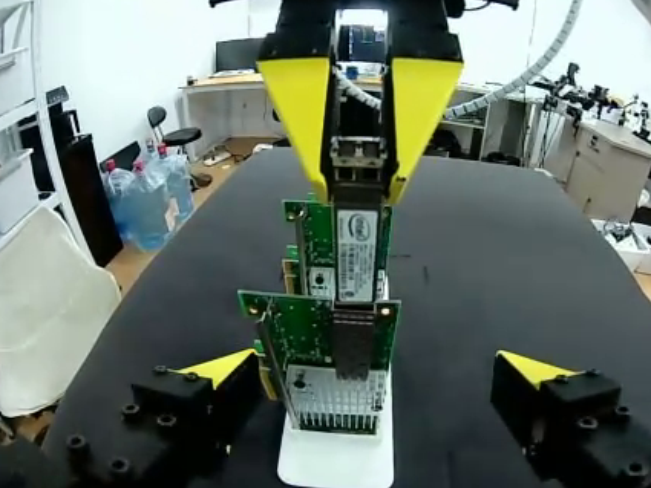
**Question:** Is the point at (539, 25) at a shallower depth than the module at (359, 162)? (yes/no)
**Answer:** No.

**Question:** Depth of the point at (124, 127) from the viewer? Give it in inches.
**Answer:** About 75.9 inches.

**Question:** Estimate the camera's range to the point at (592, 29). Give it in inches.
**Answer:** About 65.7 inches.

